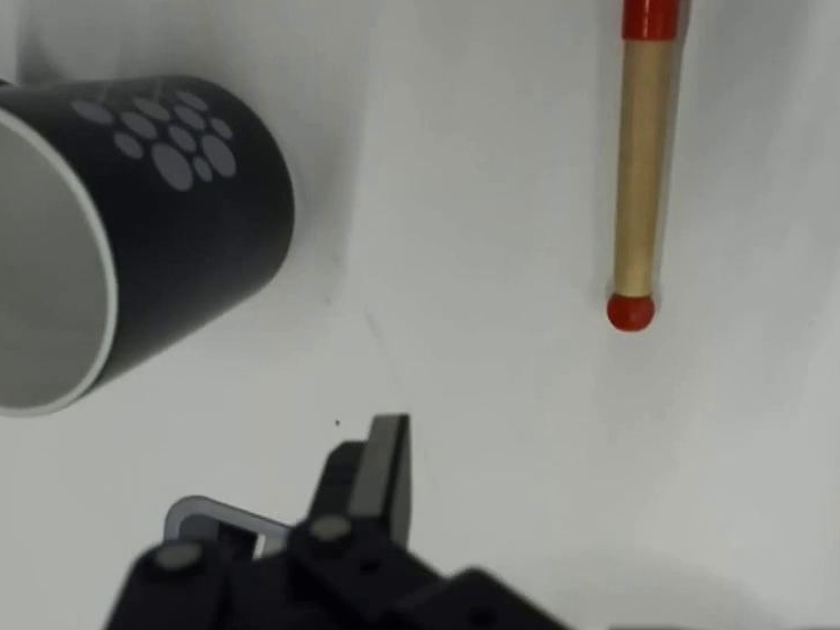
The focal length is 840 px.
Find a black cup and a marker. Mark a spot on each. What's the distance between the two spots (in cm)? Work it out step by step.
Black cup: pixel (148, 232), depth ≈ 20.9 cm
Marker: pixel (646, 130), depth ≈ 24.0 cm
Gap in the image plane ≈ 13.4 cm
Depth gap = 24.0 − 20.9 = 3.1 cm
Distance = √(gap in the image plane² + depth gap²) = √(13.4² + 3.1²) = 13.8 cm
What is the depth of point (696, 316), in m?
0.266
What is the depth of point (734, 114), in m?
0.243
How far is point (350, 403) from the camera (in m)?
0.307
